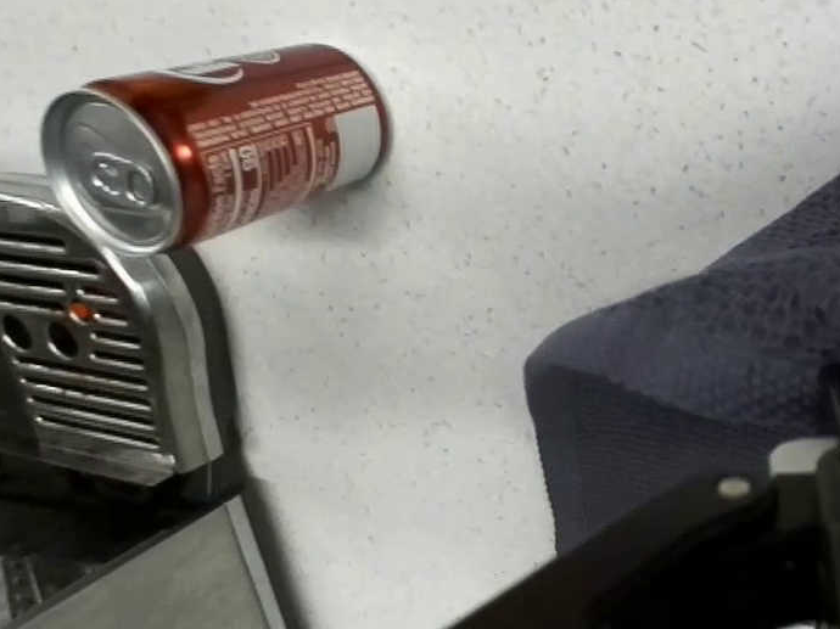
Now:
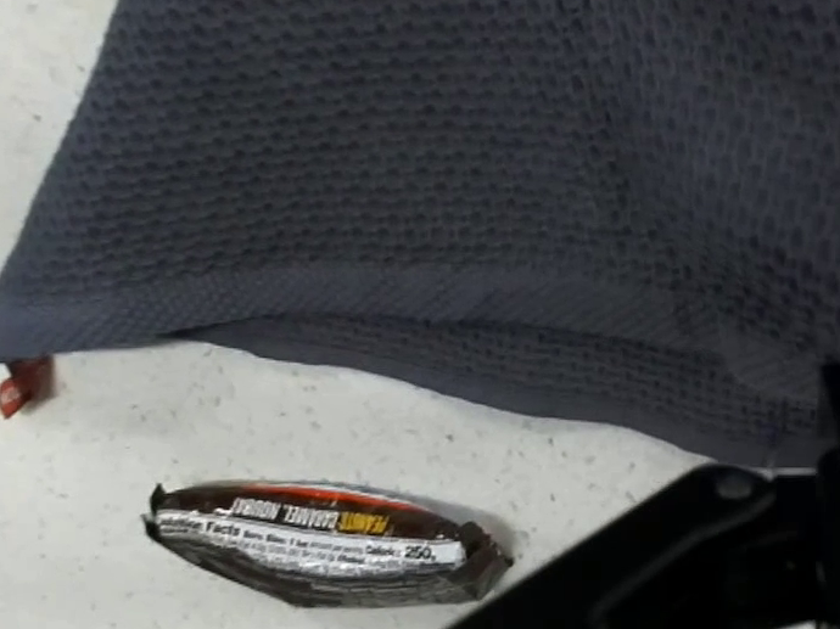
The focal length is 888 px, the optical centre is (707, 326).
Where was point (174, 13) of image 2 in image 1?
out of view
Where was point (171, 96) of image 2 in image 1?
hidden
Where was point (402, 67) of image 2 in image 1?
out of view
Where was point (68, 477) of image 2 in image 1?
out of view
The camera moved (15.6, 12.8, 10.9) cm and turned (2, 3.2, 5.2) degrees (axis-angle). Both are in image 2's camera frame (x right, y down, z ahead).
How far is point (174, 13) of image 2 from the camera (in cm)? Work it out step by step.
Match in image 1: out of view, so can't triangulate
Estimated depth ≈ 19.4 cm
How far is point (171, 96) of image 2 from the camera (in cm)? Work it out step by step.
Match in image 1: hidden, so can't triangulate
Estimated depth ≈ 20.4 cm
